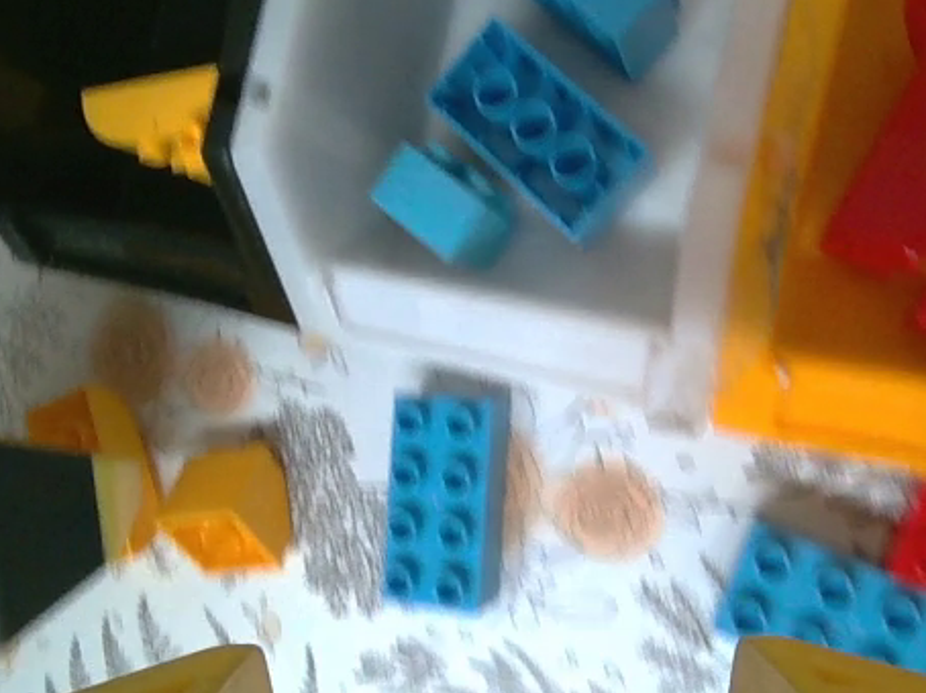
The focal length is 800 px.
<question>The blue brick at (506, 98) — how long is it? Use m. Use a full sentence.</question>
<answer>The span of the blue brick at (506, 98) along its longest direction is 0.065m.</answer>
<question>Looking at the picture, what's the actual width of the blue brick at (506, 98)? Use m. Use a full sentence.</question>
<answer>For the blue brick at (506, 98), the width is 0.031m.</answer>
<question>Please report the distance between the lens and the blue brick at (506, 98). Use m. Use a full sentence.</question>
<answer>From where the picture was taken, the blue brick at (506, 98) is about 0.230m away.</answer>
